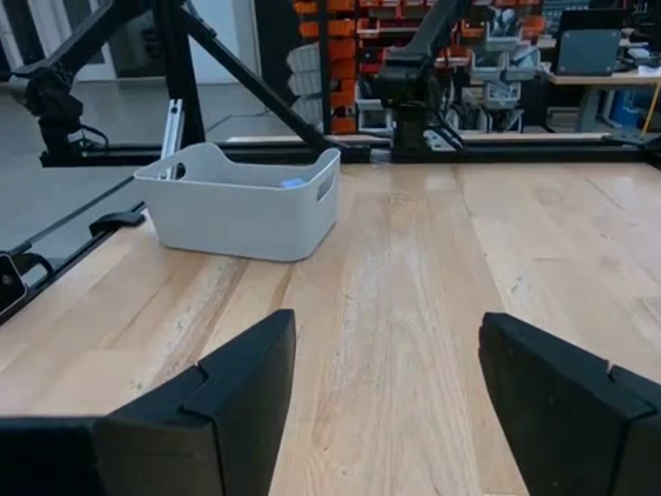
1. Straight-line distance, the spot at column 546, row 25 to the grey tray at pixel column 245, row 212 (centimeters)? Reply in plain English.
Going straight from the spot at column 546, row 25 to the grey tray at pixel column 245, row 212 covers 286.4cm.
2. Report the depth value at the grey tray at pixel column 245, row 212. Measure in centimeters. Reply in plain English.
The scene depth at the grey tray at pixel column 245, row 212 is 44.3cm.
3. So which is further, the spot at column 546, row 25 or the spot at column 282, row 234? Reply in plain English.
Comparing the spot at column 546, row 25 with the spot at column 282, row 234, the object at greater depth is the spot at column 546, row 25.
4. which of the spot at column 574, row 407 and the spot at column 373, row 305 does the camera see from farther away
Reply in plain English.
In terms of distance to the camera, between the spot at column 574, row 407 and the spot at column 373, row 305 the larger belongs to the spot at column 373, row 305.
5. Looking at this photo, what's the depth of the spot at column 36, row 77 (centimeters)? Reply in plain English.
The distance between the lens and the spot at column 36, row 77 is 73.7cm.
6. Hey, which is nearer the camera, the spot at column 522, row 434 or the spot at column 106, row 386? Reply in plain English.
Between the spot at column 106, row 386 and the spot at column 522, row 434, the nearer to the camera turns out to be the spot at column 522, row 434.
